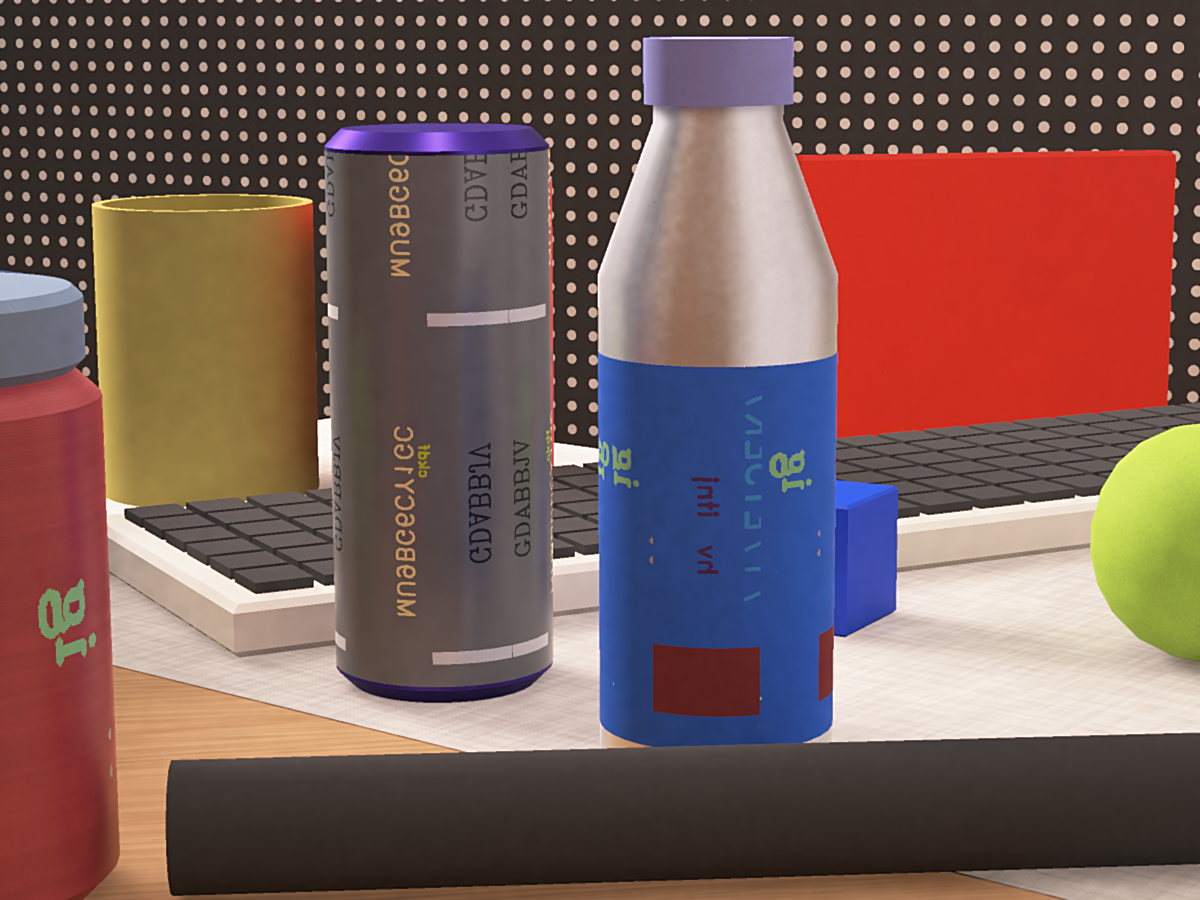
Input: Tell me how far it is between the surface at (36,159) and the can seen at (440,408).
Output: 4.535 metres
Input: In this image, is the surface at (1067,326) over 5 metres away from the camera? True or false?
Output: false
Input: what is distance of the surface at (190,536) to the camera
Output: 0.705 metres
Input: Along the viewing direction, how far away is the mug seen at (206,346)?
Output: 0.819 metres
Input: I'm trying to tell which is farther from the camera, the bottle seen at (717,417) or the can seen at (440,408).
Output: the can
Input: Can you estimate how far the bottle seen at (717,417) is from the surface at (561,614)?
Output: 0.197 metres
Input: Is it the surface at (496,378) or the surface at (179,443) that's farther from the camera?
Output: the surface at (179,443)
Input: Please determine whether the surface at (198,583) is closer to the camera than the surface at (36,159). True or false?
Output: true
